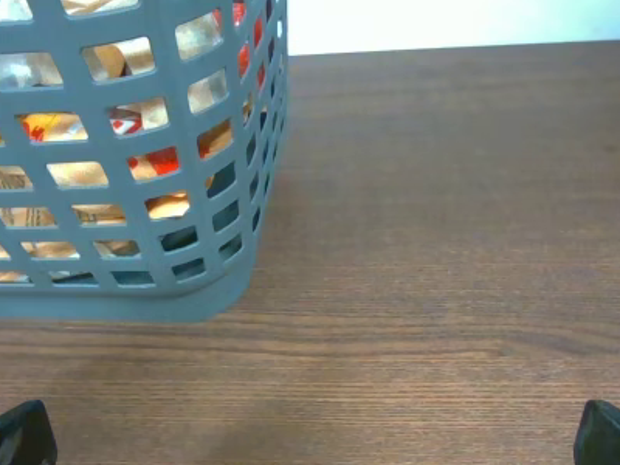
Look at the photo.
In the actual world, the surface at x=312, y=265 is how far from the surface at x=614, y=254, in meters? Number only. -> 0.19
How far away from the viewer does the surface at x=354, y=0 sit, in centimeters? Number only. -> 56
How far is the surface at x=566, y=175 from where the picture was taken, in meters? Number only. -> 0.38
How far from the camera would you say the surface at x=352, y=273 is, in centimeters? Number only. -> 32
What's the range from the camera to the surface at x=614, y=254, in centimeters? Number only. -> 31
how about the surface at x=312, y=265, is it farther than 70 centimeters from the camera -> No.
